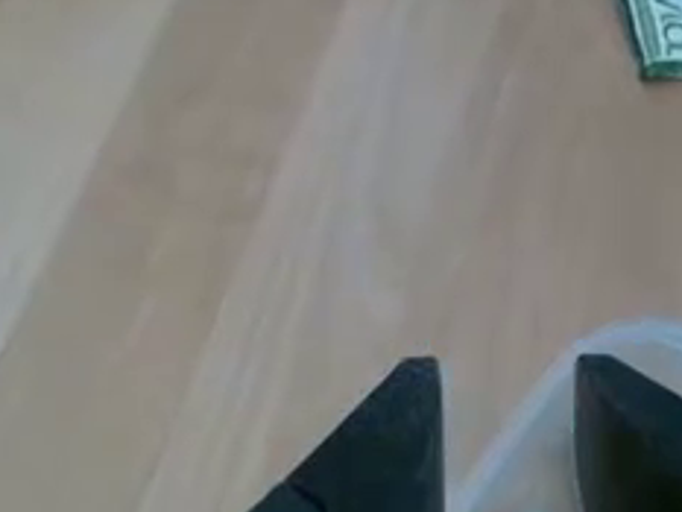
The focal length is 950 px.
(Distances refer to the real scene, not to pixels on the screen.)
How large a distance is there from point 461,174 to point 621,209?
0.047 meters

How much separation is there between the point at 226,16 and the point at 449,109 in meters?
0.073

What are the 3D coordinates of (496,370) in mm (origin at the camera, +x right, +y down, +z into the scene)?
(41, 30, 248)

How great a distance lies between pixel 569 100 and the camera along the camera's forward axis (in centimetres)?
27.9

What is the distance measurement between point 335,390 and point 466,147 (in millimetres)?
80

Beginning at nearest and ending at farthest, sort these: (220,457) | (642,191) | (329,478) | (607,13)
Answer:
(329,478), (220,457), (642,191), (607,13)

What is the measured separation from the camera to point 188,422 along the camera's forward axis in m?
0.241

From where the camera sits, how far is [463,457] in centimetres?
23.9

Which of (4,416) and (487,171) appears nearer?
(4,416)

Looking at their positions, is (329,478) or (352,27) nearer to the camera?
(329,478)

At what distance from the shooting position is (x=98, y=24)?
28.2 centimetres

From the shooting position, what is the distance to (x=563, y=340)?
0.824 feet

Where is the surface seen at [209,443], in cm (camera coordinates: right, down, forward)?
(-3.2, 4.6, 23.9)

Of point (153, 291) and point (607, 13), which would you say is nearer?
point (153, 291)

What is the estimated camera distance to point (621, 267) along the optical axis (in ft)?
0.852

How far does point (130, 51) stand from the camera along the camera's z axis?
280 mm

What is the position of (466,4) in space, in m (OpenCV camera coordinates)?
(0.040, -0.078, 0.291)

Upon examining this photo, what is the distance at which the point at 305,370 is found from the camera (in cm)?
24.6

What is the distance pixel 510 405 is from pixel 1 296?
0.134 metres

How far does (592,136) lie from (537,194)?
2.7cm

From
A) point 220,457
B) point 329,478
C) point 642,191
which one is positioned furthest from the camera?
point 642,191

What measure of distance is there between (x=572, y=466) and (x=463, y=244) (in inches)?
2.59

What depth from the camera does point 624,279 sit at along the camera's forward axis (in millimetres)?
258
